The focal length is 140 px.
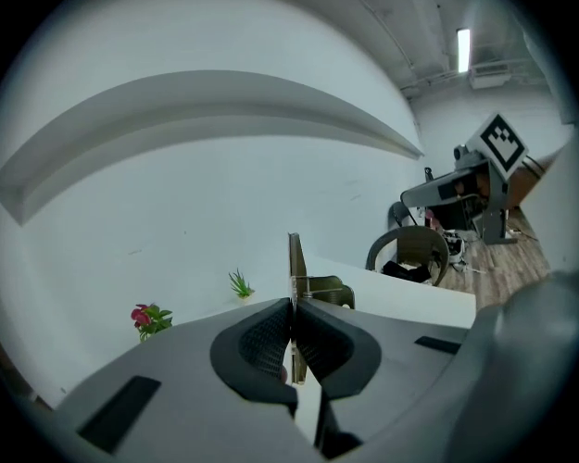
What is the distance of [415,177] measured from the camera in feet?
7.09

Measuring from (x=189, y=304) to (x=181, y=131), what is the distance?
0.60 meters

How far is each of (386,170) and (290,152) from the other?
3.923 feet

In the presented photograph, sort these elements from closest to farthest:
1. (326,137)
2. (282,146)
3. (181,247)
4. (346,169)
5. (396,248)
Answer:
(181,247), (282,146), (326,137), (346,169), (396,248)

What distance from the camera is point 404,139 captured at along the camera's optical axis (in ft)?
4.15

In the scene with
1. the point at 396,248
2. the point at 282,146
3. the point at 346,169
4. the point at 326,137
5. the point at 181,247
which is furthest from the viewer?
the point at 396,248

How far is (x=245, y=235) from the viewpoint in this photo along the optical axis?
504mm

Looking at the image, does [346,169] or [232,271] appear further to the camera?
[346,169]

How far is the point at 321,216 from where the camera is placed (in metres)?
0.71

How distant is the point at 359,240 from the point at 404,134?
1492 mm

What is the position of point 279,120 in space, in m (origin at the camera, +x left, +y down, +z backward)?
(0.048, -0.516, -0.552)

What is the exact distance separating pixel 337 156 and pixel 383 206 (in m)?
0.74

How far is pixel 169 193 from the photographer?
1.167 feet

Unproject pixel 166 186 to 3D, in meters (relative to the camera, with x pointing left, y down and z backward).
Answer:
(0.390, -0.143, -0.349)

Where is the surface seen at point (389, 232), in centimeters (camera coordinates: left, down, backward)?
(-81.2, 1.1, -99.6)

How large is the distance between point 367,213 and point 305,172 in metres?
0.63

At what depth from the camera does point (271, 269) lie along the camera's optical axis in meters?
0.57

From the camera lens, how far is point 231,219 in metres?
0.47

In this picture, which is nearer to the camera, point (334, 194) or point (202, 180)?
point (202, 180)

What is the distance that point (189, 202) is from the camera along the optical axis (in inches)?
15.52

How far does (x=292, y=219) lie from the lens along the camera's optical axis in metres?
0.61

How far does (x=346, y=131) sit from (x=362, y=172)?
324 mm

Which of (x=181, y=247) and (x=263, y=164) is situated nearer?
(x=181, y=247)
